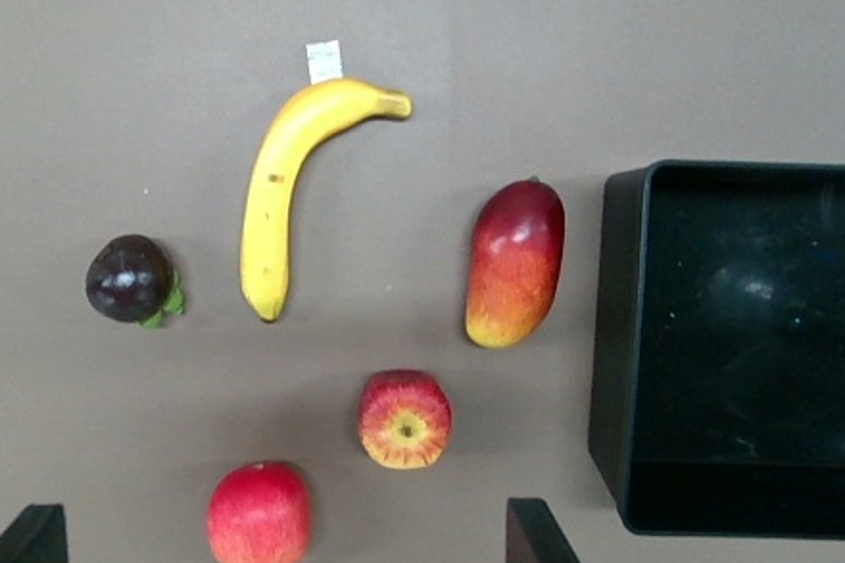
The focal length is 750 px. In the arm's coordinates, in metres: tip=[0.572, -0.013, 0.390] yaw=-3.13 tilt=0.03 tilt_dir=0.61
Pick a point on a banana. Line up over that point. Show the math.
Banana: at (335, 104)
Where the gripper would land: (338, 264)
Offset right in the image ≈ 0.000 m
Offset up in the image ≈ 0.116 m
Image right, in the arm's axes = (cos(yaw), sin(yaw)) = (cos(-3.13), sin(-3.13)) = (-1.000, -0.012)
Image up, in the arm's axes = (-sin(yaw), cos(yaw)) = (0.012, -1.000)
Move = offset right × image right + offset up × image up = 0.000 × (-1.000, -0.012) + 0.116 × (0.012, -1.000) = (0.001, -0.116) m
Goal = tip + move = (0.572, -0.013) + (0.001, -0.116) = (0.573, -0.129) m
Distance to move = √(0.001² + (-0.116)²) = 0.116 m
Lined up to begin with (within 0.02 m)? 0.116 ≥ 0.02, so no
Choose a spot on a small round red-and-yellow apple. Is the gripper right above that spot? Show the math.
Small round red-and-yellow apple: at (402, 406)
Where the gripper would land: (338, 264)
Offset right in the image ≈ 0.043 m
Offset up in the image ≈ -0.090 m
Image right, in the arm's axes = (cos(yaw), sin(yaw)) = (cos(-3.13), sin(-3.13)) = (-1.000, -0.012)
Image up, in the arm's axes = (-sin(yaw), cos(yaw)) = (0.012, -1.000)
Move = offset right × image right + offset up × image up = 0.043 × (-1.000, -0.012) + (-0.090) × (0.012, -1.000) = (-0.044, 0.089) m
Goal = tip + move = (0.572, -0.013) + (-0.044, 0.089) = (0.528, 0.076) m
Distance to move = √((-0.044)² + 0.089²) = 0.099 m
Lined up (within 0.02 m)? 0.099 ≥ 0.02, so no
